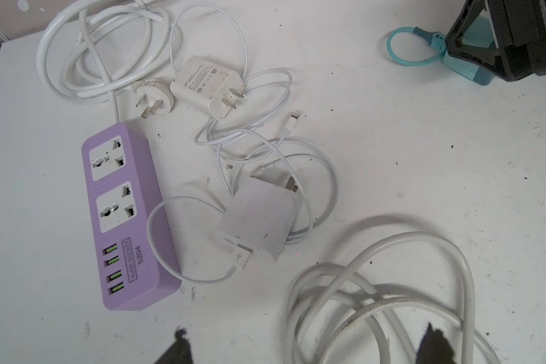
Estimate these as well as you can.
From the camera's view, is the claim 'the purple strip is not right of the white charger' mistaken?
no
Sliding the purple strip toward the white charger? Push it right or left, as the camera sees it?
right
